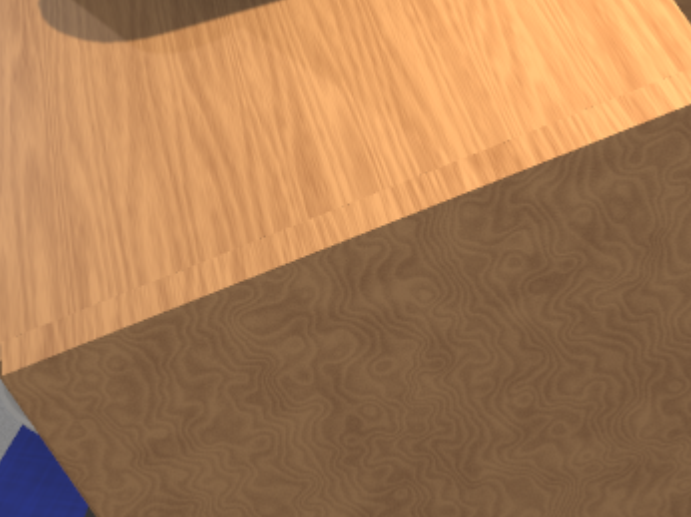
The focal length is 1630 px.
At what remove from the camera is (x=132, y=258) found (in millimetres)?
442

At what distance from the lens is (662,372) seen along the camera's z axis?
0.472m

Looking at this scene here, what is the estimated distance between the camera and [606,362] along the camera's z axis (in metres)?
0.465

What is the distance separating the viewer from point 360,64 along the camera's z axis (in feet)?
1.548

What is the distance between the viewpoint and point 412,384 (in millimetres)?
456

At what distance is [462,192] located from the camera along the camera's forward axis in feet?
1.368

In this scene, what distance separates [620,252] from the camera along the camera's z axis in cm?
44.0

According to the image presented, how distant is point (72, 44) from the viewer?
533mm

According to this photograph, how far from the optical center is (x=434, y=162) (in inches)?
16.92
